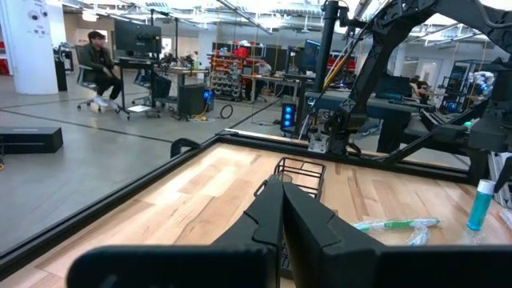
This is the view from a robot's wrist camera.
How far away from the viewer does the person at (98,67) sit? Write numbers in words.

Three hundred thirty-seven centimetres

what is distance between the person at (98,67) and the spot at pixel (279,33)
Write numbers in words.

Two hundred eighty-two centimetres

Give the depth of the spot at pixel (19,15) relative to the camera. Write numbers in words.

Three hundred forty-five centimetres

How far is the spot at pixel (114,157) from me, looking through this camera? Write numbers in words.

Two hundred forty-four centimetres

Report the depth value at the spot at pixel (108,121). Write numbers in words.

Three hundred forty-six centimetres

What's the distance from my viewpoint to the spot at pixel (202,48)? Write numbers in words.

Four hundred forty-four centimetres

